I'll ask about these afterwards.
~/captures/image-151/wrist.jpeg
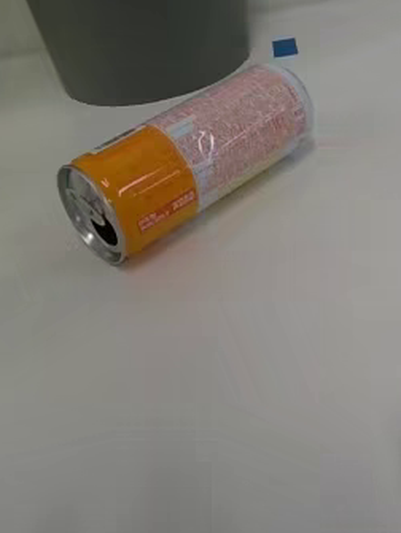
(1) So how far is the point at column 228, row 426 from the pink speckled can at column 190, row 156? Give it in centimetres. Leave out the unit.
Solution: 12.5
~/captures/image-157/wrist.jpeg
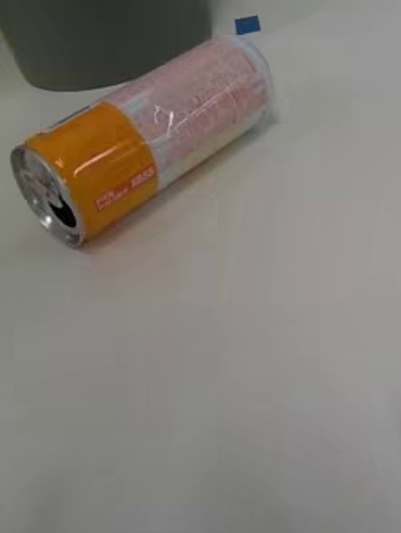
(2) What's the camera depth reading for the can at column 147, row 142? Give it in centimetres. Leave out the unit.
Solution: 27.3
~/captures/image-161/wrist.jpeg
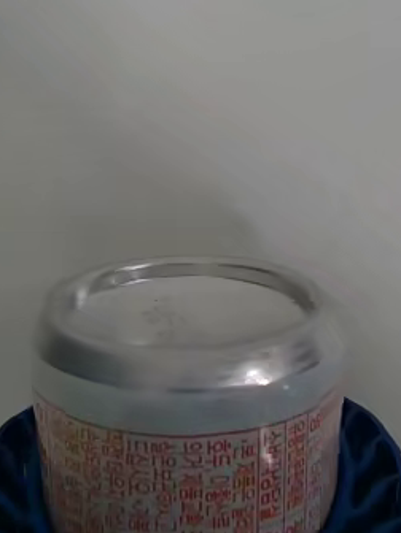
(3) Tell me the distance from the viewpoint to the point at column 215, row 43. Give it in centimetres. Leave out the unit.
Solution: 13.4
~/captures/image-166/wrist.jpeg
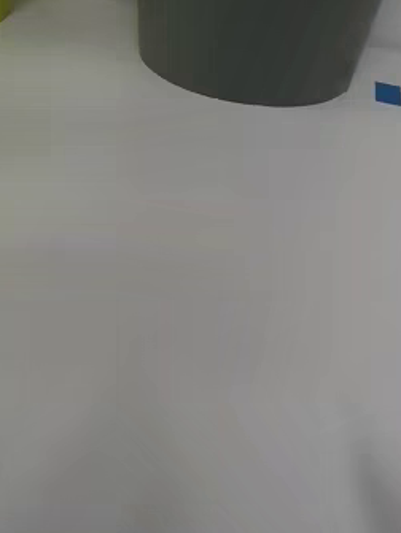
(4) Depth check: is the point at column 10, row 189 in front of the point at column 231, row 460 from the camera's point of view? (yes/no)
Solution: no
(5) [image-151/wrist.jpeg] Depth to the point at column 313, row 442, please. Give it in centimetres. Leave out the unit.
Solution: 20.8
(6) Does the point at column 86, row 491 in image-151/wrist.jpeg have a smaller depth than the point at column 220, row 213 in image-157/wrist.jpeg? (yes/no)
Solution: yes
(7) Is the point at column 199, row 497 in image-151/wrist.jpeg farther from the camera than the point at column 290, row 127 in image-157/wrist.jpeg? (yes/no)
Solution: no
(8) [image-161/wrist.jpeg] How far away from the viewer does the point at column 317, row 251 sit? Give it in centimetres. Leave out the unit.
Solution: 14.5
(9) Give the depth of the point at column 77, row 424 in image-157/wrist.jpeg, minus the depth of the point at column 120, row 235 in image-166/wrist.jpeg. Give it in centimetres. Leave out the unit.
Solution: -5.6
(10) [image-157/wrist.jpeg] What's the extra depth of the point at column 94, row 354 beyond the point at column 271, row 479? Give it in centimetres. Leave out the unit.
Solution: 5.1
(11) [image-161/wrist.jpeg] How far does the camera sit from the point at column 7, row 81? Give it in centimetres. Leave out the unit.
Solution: 13.4
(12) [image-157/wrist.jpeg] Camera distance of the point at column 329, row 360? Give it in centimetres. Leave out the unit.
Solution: 21.0
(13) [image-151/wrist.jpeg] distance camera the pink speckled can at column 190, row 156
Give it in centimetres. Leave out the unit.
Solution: 28.5
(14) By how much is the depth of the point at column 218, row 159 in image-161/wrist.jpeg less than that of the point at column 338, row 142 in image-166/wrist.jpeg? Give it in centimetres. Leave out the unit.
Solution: 22.7
